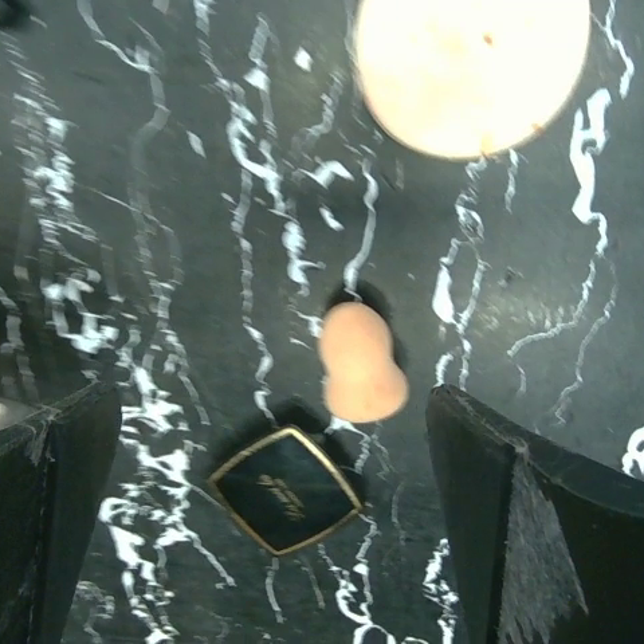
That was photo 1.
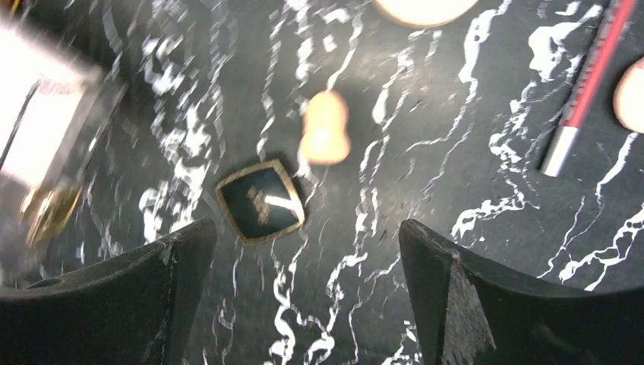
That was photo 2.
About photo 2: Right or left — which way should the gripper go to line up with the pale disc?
Right.
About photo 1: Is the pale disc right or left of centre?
Right.
